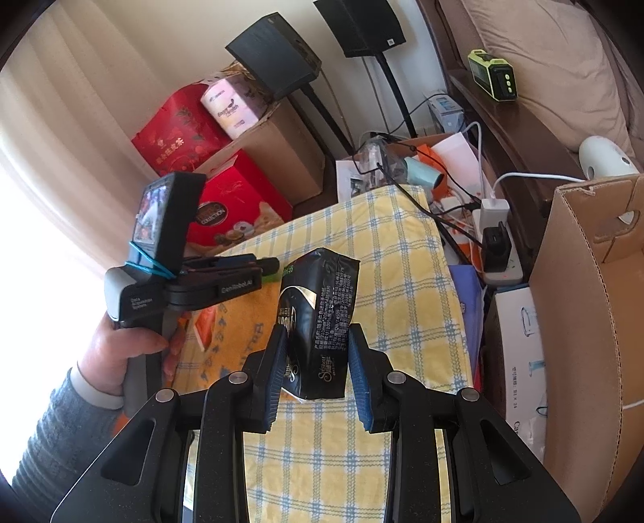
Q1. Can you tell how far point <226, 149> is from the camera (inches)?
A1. Roughly 21.0 in.

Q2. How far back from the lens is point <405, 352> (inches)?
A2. Roughly 6.8 in.

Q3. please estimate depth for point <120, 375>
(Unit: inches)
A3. Roughly 5.3 in.

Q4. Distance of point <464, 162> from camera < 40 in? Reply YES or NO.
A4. YES.

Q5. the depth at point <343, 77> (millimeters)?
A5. Roughly 630 mm.

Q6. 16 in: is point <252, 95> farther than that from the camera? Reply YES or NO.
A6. YES.

